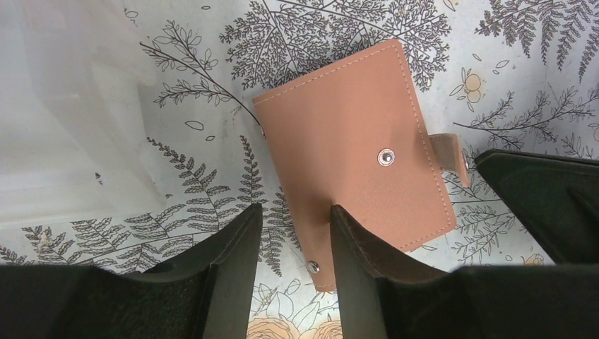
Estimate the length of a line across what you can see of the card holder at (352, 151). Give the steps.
True span ≈ 7.5 cm
Edge pixels: (286, 196), (428, 136)
Apparent span = √((428 − 286)² + (196 − 136)²) = 154 px
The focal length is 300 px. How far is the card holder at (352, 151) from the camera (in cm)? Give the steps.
Depth = focal length × true span / apparent span = 300 × 7.5 / 154 = 14.6 cm
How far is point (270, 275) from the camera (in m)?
0.17
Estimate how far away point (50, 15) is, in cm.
6.1
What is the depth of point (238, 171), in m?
0.15
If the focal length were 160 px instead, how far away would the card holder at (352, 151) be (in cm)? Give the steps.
Depth = focal length × true span / apparent span = 160 × 7.5 / 154 = 7.8 cm
